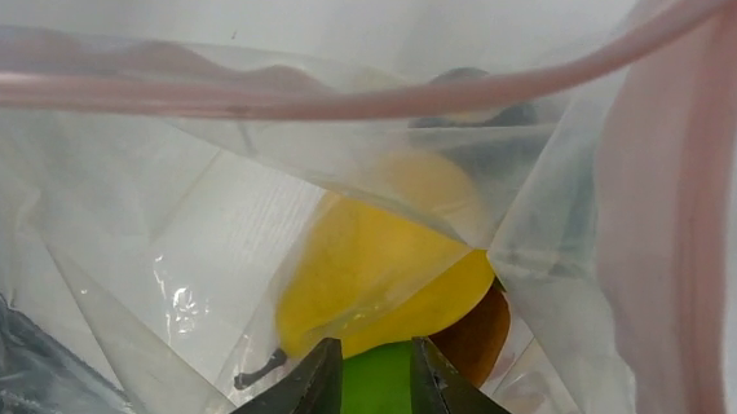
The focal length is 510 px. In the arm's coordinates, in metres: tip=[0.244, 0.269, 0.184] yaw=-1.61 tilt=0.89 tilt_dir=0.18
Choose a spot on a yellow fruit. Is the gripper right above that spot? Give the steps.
Yellow fruit: at (374, 267)
Where the gripper would land: (415, 325)
Offset right in the picture ~ -0.016 m
Offset up in the picture ~ 0.023 m
Picture right, in the arm's axes = (cos(yaw), sin(yaw)) = (cos(-1.61), sin(-1.61)) = (-0.039, -0.999)
Picture up, in the arm's axes = (-sin(yaw), cos(yaw)) = (0.999, -0.039)
Move = offset right * picture right + offset up * picture up = -0.016 * (-0.039, -0.999) + 0.023 * (0.999, -0.039) = (0.024, 0.015) m
Target = tip + move = (0.244, 0.269) + (0.024, 0.015) = (0.268, 0.284) m
Distance to move = sqrt(0.024**2 + 0.015**2) = 0.028 m
Lined up (within 0.02 m)? 0.028 >= 0.02, so no
